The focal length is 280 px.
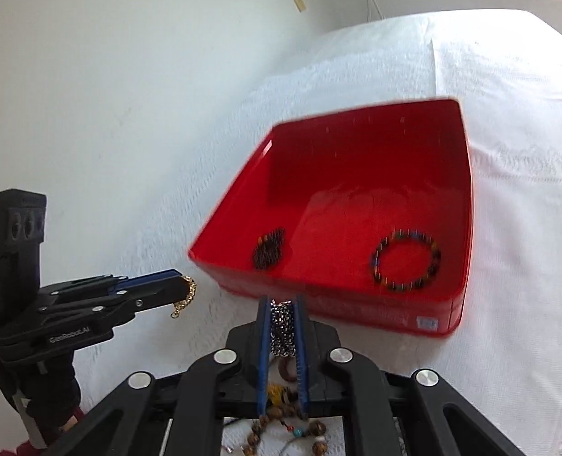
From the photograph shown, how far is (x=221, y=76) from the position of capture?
0.773 metres

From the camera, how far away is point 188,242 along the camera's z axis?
426 mm

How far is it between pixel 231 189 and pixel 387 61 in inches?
19.44

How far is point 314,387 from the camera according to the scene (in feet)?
0.227

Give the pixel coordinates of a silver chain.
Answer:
(283, 325)

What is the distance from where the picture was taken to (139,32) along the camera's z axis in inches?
20.92

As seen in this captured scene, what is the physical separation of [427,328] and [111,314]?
20.2cm

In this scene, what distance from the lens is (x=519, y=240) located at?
17.6 centimetres

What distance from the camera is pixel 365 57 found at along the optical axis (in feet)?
1.931

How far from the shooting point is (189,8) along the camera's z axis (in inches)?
24.89

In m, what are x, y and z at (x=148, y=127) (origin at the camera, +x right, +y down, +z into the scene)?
(-0.329, -0.252, 0.610)

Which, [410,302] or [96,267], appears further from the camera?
[96,267]

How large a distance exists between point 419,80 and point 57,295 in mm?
585

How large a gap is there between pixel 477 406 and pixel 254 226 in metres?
0.310

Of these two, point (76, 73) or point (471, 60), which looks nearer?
point (471, 60)

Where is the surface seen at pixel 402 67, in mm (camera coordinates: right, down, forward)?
(252, -337, 474)

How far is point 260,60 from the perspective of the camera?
0.906m
